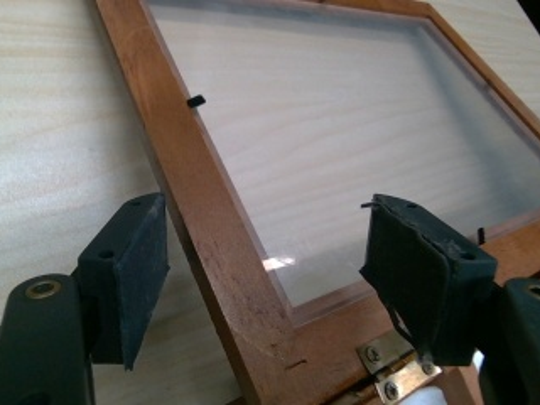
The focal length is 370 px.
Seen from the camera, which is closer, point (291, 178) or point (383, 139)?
point (291, 178)

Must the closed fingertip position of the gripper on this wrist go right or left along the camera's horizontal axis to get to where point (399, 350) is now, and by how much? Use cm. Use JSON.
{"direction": "right", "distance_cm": 3.6}

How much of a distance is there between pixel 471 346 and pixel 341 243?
101 millimetres

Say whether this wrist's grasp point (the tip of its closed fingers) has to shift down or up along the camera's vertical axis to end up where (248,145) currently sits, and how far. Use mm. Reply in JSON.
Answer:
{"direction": "up", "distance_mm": 34}

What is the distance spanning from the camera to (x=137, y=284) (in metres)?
0.08

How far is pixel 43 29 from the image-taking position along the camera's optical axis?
139 millimetres

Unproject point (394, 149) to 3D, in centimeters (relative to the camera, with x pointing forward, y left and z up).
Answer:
(22.6, -7.4, 3.2)

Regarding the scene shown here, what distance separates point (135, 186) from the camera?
5.30 inches

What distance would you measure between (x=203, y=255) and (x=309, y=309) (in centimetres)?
3.4

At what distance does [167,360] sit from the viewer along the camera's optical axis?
0.385ft

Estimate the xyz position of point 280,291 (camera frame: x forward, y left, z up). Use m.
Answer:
(0.103, -0.003, -0.025)

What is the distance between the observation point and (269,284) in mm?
99

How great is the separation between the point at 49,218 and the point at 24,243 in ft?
0.04

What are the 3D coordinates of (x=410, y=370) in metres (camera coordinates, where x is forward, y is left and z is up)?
(0.103, -0.038, -0.046)

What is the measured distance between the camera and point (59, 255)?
0.11 m

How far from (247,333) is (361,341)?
0.110 feet

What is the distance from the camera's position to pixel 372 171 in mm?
208

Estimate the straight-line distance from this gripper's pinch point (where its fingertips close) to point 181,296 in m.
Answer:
0.04

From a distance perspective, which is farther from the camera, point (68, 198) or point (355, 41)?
point (355, 41)

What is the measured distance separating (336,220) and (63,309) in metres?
0.14

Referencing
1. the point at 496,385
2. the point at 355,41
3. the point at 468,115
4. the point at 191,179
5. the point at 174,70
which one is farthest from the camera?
the point at 468,115

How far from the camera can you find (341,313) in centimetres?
10.4

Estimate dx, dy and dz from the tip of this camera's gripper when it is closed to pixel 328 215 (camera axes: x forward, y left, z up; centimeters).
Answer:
(6.5, -2.8, 0.1)

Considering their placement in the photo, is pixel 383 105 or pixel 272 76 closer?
pixel 272 76

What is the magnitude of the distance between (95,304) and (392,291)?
0.07 metres

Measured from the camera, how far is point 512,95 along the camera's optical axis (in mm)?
258

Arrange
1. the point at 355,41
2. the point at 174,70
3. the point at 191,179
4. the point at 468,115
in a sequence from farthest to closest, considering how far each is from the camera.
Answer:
the point at 468,115
the point at 355,41
the point at 174,70
the point at 191,179
